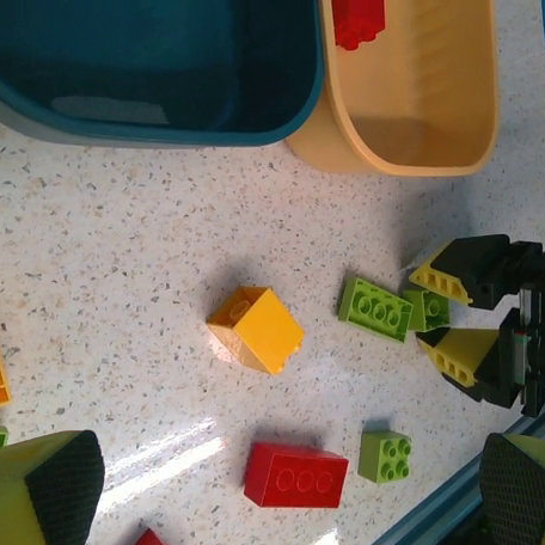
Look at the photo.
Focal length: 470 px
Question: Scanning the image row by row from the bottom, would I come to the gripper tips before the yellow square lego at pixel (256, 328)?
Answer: yes

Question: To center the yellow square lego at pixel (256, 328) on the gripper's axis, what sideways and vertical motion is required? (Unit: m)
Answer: left by 0.019 metres, down by 0.061 metres

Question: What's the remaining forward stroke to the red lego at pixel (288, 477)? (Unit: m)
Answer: 0.129 metres

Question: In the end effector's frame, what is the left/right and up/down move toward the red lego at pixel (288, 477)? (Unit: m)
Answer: left by 0.001 metres, down by 0.156 metres

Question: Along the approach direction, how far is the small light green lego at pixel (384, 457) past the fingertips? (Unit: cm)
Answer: 17.4 centimetres

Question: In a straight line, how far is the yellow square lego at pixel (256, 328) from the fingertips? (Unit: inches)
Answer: 6.3 inches

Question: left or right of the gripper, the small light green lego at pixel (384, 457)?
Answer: right

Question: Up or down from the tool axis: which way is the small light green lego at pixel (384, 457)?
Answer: down

